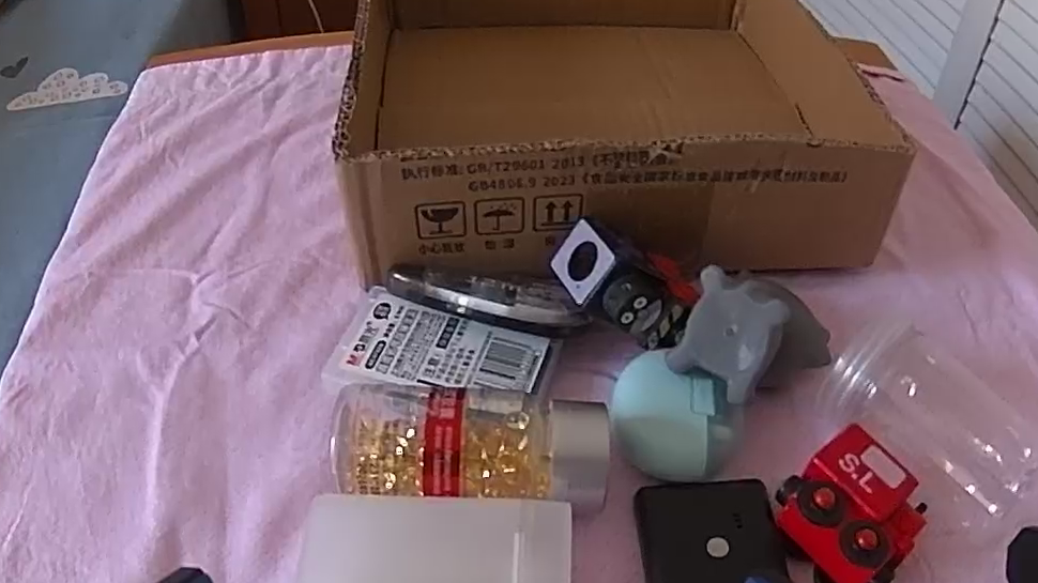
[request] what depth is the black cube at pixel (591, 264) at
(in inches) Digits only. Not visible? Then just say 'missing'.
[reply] 12.8
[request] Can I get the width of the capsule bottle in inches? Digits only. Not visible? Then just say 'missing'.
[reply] 1.4
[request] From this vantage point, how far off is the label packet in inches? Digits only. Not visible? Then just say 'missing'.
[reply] 12.7
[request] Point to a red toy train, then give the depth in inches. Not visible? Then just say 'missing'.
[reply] (855, 519), 10.0 inches
